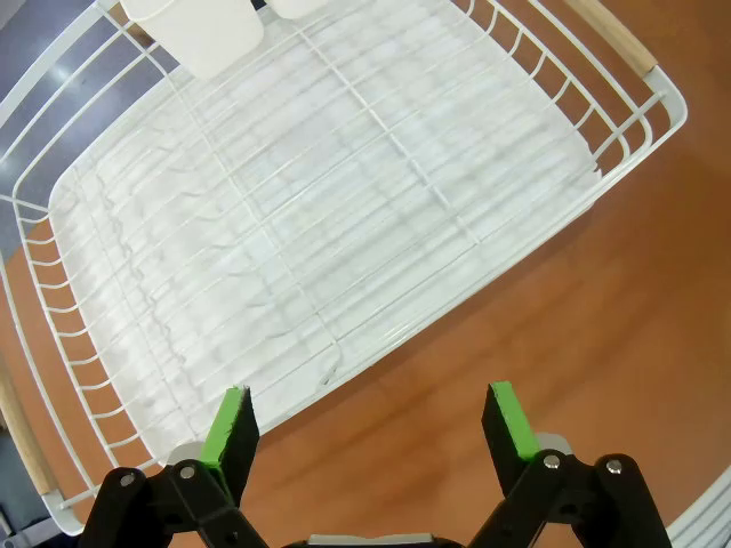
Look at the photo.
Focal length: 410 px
Query: Checking: how far is the spot at pixel <283, 115> from my camera right now?
Result: That's 321mm.
Query: Say the depth of the spot at pixel <238, 279>.
Result: Maybe 311mm.
Query: Need depth of the spot at pixel <279, 319> from the camera.
Result: About 304mm.
Query: In this picture, how far from the camera is the spot at pixel <134, 443>?
Result: About 310mm.
Query: From where this photo was taken, how far away is the spot at pixel <475, 304>?
Result: Estimated at 287mm.
